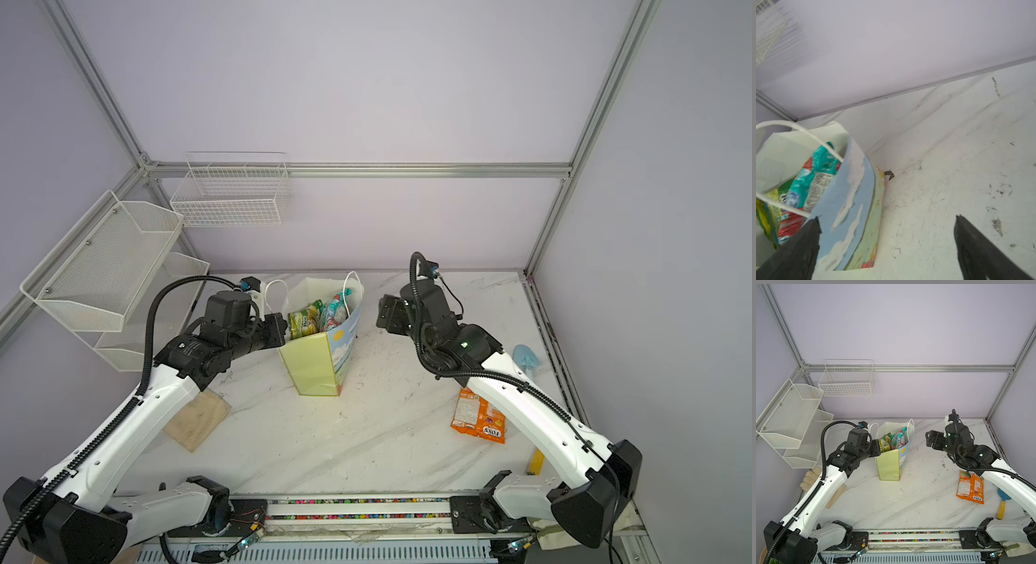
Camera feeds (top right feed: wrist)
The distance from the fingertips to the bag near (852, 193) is 0.147 meters.
